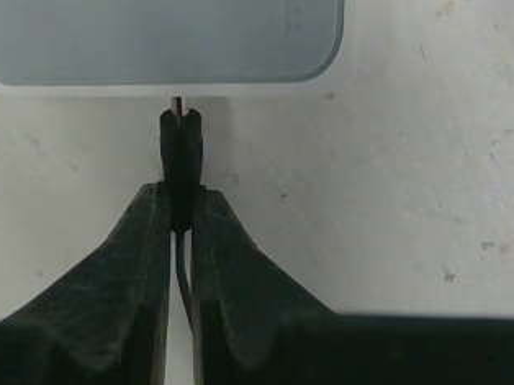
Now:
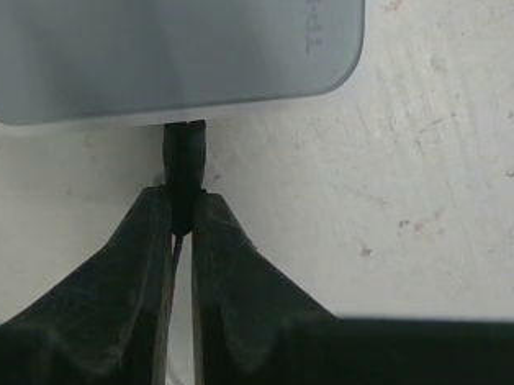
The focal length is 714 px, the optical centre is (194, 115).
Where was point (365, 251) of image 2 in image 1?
[448, 276]
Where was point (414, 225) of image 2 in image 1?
[500, 247]
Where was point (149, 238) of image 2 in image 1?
on the gripper
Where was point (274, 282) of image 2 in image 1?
on the gripper
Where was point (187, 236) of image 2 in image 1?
on the gripper
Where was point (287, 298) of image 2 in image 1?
on the gripper
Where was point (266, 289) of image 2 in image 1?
on the gripper
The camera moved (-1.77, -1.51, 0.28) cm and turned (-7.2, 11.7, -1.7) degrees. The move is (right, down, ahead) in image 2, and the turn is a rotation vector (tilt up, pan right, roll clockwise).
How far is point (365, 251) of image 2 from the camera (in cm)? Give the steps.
Same point in image 1: (448, 276)
Lens distortion: small
Corrected for the turn = (448, 276) rotated by (7.2, -11.7, 1.7) degrees = (286, 183)
Parallax in x = 286 - 365 = -79 px
Pixels from centre = 286 - 194 = 92 px
Depth = (focal length * move right - pixels from centre * move ahead) / parallax = (714 * (-1.77) - 92 * 0.28) / (-79) = (-1263.78 - 25.76) / (-79) = -1289.54 / (-79) = 16.3 cm
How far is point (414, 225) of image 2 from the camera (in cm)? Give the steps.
Same point in image 1: (500, 247)
Lens distortion: small
Corrected for the turn = (500, 247) rotated by (7.2, -11.7, 1.7) degrees = (334, 157)
Parallax in x = 334 - 414 = -80 px
Pixels from centre = 334 - 194 = 140 px
Depth = (focal length * move right - pixels from centre * move ahead) / parallax = (714 * (-1.77) - 140 * 0.28) / (-80) = (-1263.78 - 39.2) / (-80) = -1302.98 / (-80) = 16.3 cm
